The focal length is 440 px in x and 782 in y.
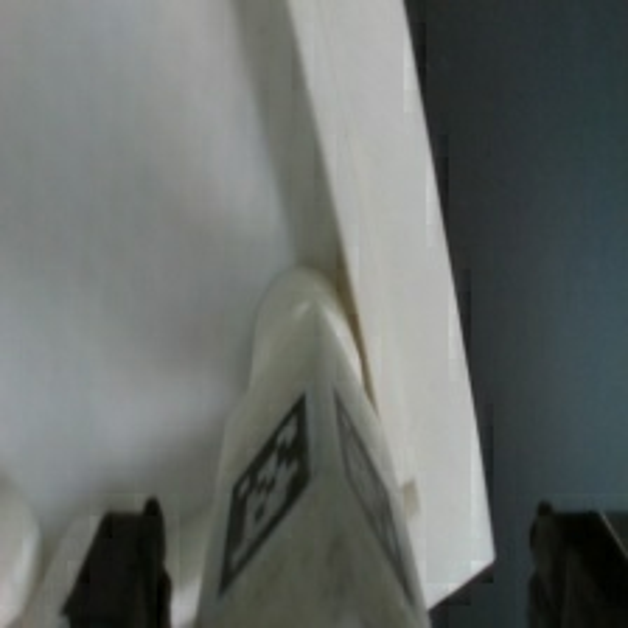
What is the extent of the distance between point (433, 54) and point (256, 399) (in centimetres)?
8.5

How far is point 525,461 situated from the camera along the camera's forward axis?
0.168 metres

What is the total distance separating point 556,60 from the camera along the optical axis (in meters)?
0.146

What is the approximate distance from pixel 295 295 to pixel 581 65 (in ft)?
0.341

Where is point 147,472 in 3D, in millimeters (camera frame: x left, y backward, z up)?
(60, -154, -32)

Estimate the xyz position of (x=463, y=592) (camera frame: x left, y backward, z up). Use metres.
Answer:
(-0.057, -0.175, -0.063)

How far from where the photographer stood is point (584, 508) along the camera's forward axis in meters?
0.173

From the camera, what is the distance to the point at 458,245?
153 millimetres

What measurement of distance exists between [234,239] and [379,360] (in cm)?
5.3

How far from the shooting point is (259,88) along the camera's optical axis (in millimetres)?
139

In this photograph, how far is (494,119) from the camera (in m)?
0.147

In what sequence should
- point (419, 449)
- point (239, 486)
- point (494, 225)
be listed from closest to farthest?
point (239, 486) → point (419, 449) → point (494, 225)

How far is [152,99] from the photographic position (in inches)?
5.39

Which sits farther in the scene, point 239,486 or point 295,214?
point 295,214

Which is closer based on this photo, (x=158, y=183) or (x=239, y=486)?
(x=239, y=486)

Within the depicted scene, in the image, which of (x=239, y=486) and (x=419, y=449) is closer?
(x=239, y=486)

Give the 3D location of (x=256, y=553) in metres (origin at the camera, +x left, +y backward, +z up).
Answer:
(0.010, -0.074, -0.023)

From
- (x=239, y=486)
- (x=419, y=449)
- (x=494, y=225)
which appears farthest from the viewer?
(x=494, y=225)

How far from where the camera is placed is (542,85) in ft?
0.483

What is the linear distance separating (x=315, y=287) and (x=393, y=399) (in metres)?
0.032

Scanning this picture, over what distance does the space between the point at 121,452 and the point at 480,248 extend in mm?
130

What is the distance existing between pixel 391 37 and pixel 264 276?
0.196 feet

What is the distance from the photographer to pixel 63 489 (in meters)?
0.153
